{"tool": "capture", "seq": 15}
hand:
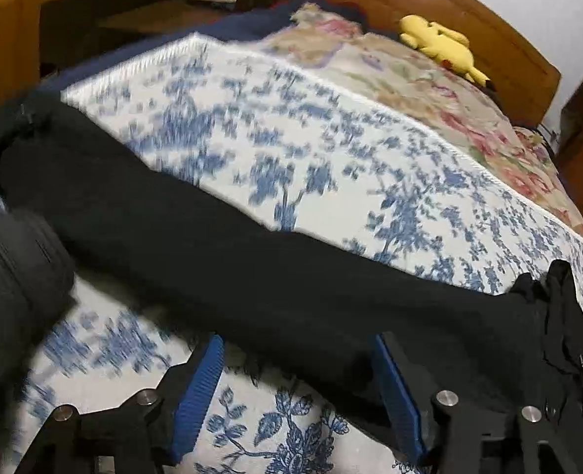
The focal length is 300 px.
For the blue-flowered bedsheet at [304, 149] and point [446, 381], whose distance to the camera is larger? blue-flowered bedsheet at [304, 149]
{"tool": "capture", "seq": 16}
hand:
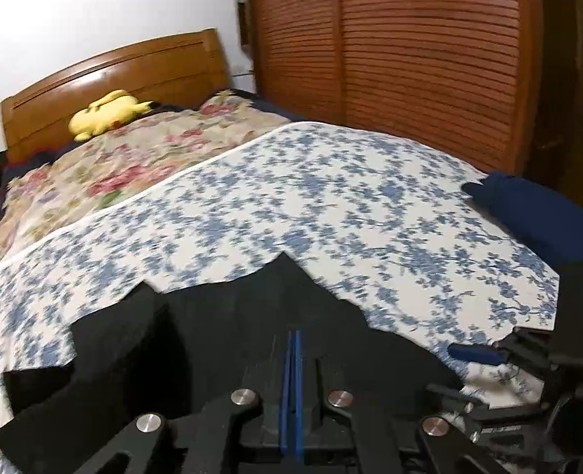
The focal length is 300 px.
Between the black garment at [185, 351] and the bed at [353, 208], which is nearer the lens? black garment
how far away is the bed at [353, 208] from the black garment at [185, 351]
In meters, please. 0.386
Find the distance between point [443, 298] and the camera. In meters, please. 0.368
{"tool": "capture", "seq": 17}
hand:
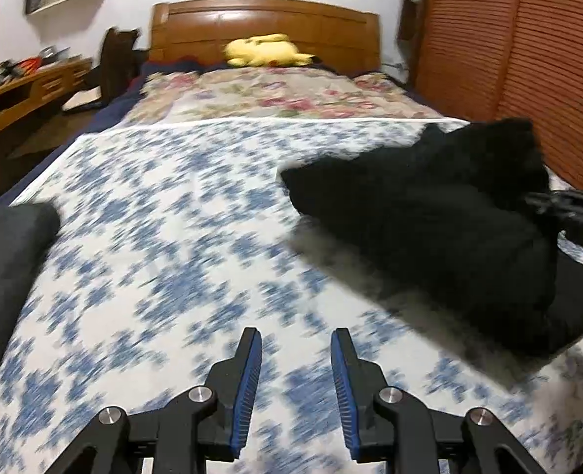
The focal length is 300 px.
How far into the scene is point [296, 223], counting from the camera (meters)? 0.381
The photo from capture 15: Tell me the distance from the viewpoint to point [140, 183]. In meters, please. 0.156
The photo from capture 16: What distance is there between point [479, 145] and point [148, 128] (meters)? 1.374
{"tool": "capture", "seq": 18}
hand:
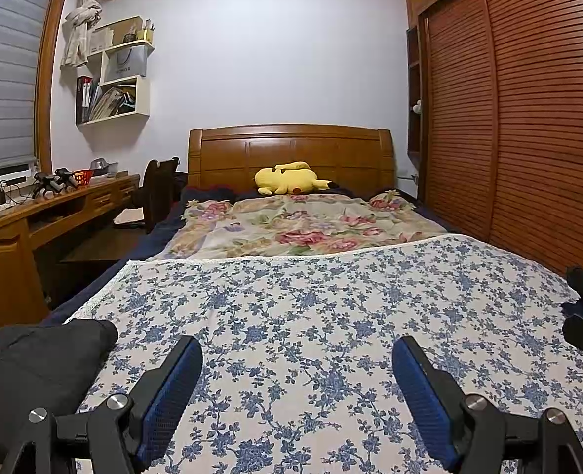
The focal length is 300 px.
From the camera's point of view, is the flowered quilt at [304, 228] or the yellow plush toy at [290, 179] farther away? yellow plush toy
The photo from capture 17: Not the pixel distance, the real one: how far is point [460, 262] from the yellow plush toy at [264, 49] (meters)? 1.644
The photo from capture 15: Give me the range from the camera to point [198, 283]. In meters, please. 0.133
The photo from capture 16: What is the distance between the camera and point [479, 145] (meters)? 0.709
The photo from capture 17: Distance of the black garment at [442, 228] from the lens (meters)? 0.218
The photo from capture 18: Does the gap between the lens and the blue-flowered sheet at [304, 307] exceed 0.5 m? yep
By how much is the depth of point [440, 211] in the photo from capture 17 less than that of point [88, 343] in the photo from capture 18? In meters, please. 0.209
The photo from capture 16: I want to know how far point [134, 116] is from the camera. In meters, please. 1.383
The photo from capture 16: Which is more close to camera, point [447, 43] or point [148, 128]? point [447, 43]
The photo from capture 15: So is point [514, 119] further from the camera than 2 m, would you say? nope
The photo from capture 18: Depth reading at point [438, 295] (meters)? 0.708
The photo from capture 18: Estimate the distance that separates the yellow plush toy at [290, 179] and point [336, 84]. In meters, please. 0.810
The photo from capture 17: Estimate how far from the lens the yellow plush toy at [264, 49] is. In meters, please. 1.444
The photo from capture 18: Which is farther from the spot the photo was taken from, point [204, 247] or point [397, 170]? point [397, 170]
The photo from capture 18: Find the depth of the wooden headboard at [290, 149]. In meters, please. 2.002
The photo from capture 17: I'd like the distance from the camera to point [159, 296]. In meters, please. 0.265
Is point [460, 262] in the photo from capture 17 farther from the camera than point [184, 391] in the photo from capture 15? yep
